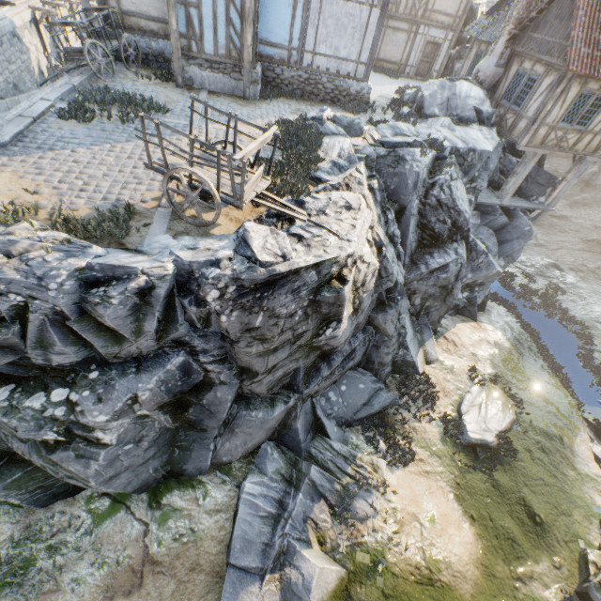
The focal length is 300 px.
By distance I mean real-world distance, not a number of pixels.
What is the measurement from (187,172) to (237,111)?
7583mm

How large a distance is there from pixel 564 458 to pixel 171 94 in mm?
22280

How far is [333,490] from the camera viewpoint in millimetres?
9484

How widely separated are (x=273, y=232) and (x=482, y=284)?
16.2m

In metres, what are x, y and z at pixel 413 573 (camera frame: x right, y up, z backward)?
(3.26, -7.86, -8.66)

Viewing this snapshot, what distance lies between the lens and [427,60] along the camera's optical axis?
21625 millimetres

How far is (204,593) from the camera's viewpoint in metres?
7.46

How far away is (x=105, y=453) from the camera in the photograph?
6152 millimetres

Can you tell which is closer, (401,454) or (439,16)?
(401,454)

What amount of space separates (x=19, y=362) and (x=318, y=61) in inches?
591

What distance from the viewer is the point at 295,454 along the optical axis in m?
9.92

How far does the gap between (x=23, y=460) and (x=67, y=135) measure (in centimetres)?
810

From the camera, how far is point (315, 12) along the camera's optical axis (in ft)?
39.1

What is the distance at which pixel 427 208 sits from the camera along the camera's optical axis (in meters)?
11.6

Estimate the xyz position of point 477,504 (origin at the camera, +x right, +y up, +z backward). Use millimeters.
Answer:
(6443, -7434, -10938)

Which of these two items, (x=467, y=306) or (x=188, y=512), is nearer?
(x=188, y=512)

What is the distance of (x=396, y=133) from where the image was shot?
1184cm

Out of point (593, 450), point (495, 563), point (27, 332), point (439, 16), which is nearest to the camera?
point (27, 332)

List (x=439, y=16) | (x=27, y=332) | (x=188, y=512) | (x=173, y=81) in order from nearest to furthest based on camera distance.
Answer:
(x=27, y=332) → (x=188, y=512) → (x=173, y=81) → (x=439, y=16)

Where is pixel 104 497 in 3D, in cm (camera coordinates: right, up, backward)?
(-526, -528, -807)

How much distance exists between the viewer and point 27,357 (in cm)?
557

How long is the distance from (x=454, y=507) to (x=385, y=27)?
2704cm

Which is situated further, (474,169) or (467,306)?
(467,306)
